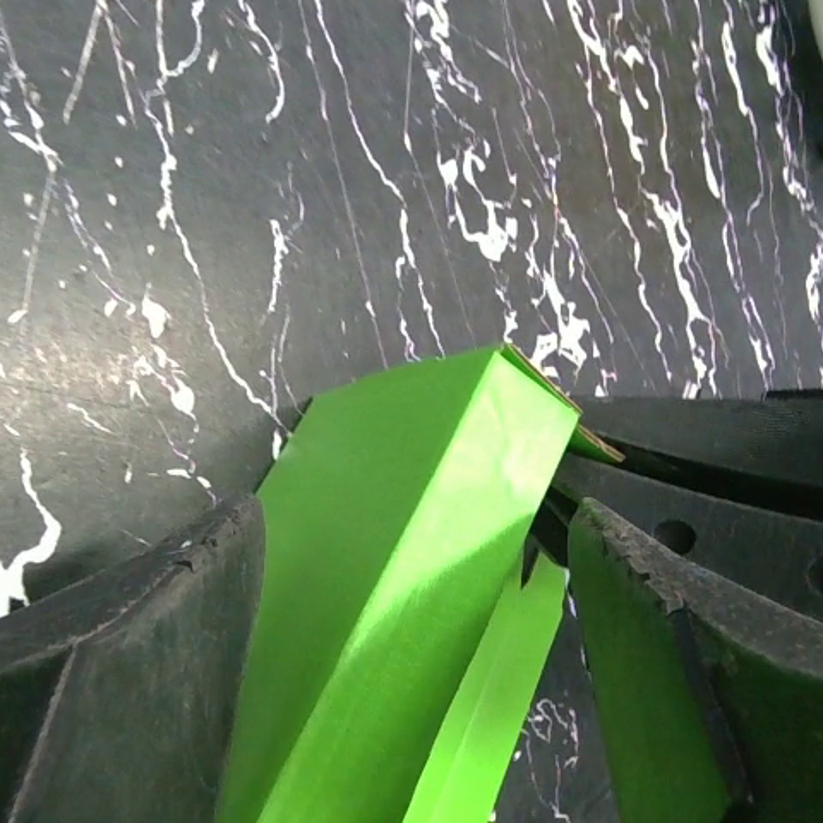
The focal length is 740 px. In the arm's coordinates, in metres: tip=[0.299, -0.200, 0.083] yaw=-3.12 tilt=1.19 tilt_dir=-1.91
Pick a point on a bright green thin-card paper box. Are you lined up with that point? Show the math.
Bright green thin-card paper box: at (400, 630)
Going straight down, the gripper lands at: (400, 507)
Gap right in the picture ≈ -0.008 m
Gap up in the picture ≈ -0.023 m
Picture right, in the arm's axes = (cos(yaw), sin(yaw)) = (cos(-3.12), sin(-3.12)) = (-1.000, -0.022)
Picture up, in the arm's axes = (-sin(yaw), cos(yaw)) = (0.022, -1.000)
Move = gap right × picture right + gap up × picture up = -0.008 × (-1.000, -0.022) + (-0.023) × (0.022, -1.000) = (0.007, 0.023) m
New position = tip + move = (0.299, -0.200) + (0.007, 0.023) = (0.306, -0.177) m
Distance to move = √(0.007² + 0.023²) = 0.024 m
Lined up (within 0.02 m)? 0.024 ≥ 0.02, so no
